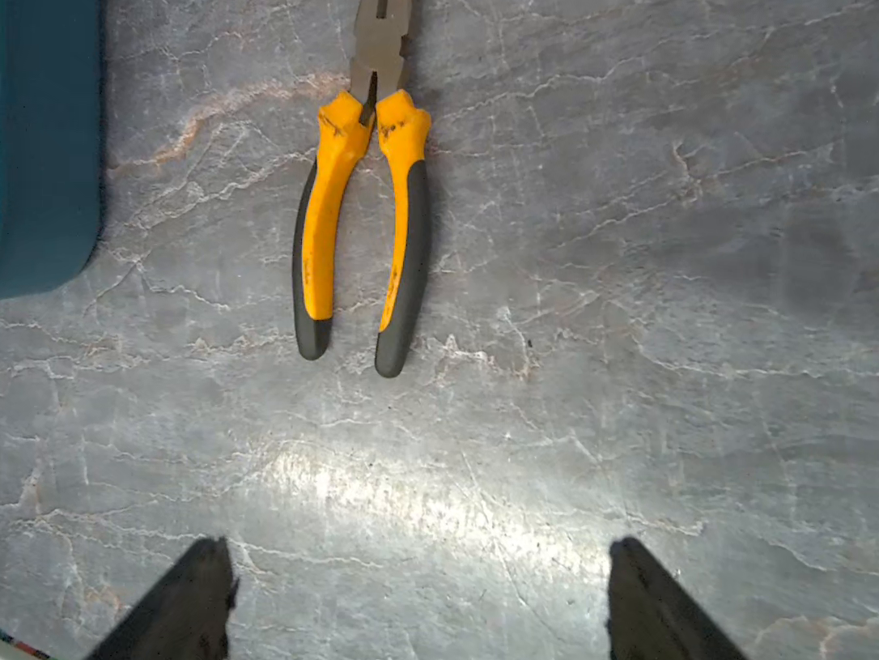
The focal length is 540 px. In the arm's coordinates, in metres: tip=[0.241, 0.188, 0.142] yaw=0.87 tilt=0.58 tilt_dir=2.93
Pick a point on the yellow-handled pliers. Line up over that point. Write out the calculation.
Yellow-handled pliers: pixel (371, 101)
Where the gripper would land: (509, 413)
Gap right in the picture ≈ -0.055 m
Gap up in the picture ≈ 0.120 m
Picture right, in the arm's axes = (cos(yaw), sin(yaw)) = (cos(0.87), sin(0.87)) = (0.645, 0.764)
Picture up, in the arm's axes = (-sin(yaw), cos(yaw)) = (-0.764, 0.645)
Move = gap right × picture right + gap up × picture up = -0.055 × (0.645, 0.764) + 0.120 × (-0.764, 0.645) = (-0.127, 0.035) m
Goal = tip + move = (0.241, 0.188) + (-0.127, 0.035) = (0.114, 0.223) m
Distance to move = √((-0.127)² + 0.035²) = 0.132 m
Lined up already (within 0.02 m)? 0.132 ≥ 0.02, so no
